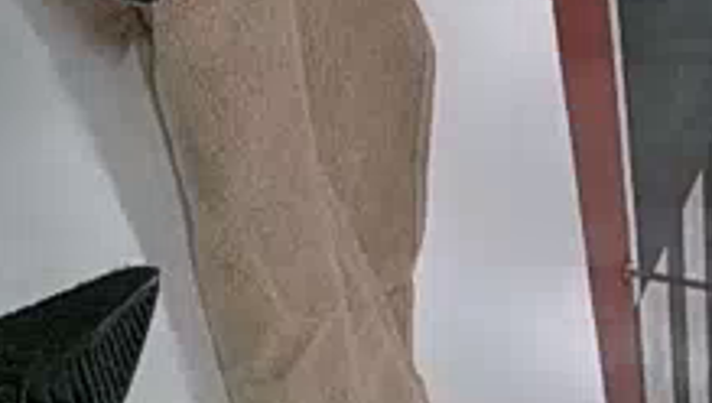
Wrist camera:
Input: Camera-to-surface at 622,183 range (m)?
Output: approx. 3.34 m
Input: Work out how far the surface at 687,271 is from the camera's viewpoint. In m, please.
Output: approx. 4.72 m
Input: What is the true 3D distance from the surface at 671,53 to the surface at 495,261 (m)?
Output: approx. 3.82 m
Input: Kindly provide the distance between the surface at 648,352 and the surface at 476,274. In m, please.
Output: approx. 4.00 m
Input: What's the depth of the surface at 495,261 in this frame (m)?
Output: approx. 0.54 m
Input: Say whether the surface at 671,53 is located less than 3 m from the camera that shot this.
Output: nope
